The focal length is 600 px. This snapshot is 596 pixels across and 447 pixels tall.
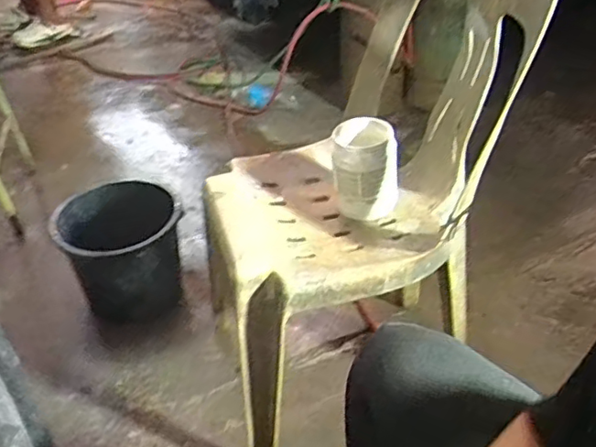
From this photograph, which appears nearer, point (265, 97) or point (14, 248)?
point (14, 248)

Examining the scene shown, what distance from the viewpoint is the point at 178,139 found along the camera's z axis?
83.07 inches

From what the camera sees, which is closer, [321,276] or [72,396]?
[321,276]

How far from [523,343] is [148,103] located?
65.92 inches

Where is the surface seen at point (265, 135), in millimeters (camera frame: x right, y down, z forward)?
(-108, -298, 2032)

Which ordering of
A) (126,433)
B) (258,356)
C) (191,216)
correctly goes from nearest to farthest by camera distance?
(258,356)
(126,433)
(191,216)

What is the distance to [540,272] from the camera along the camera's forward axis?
1375 mm

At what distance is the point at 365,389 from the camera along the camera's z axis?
0.581 metres

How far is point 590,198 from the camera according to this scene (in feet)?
5.168

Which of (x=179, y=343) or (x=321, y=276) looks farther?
(x=179, y=343)

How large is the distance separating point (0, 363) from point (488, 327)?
0.907 meters

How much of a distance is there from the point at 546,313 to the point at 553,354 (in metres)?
0.086

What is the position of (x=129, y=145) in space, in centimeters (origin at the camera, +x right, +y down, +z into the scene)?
(-57.4, -26.7, 205.7)

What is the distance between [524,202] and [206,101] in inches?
46.39

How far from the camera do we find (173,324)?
134.4cm

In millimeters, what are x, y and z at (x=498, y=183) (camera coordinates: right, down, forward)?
(545, -108, 1633)

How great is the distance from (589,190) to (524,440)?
4.514 ft

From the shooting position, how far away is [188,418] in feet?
3.693

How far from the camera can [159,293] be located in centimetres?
131.3

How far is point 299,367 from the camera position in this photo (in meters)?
1.204

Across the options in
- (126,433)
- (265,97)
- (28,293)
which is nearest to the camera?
(126,433)

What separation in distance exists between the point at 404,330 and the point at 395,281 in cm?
27.2

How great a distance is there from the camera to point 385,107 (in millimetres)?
1999
